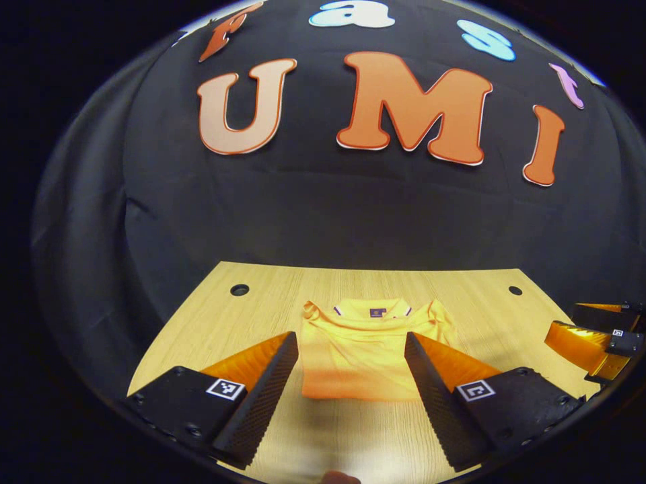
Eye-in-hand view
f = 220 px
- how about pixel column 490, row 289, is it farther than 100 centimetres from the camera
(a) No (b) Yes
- a
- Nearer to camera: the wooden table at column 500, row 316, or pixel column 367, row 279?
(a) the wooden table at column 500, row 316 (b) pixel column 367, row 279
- a
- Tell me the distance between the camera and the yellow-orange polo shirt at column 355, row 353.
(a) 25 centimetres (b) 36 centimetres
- b
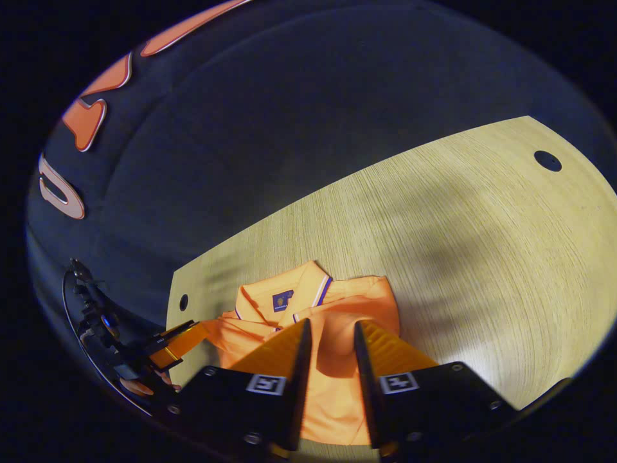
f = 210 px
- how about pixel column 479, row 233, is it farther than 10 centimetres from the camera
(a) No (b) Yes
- b
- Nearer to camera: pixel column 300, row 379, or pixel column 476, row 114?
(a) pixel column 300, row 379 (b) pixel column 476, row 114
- a
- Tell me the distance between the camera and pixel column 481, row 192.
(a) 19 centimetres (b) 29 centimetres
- a
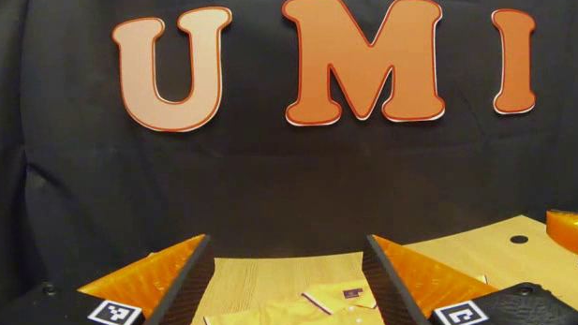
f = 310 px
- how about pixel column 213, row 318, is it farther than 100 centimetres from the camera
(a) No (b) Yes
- a
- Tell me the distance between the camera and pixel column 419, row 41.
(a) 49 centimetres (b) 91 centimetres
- a
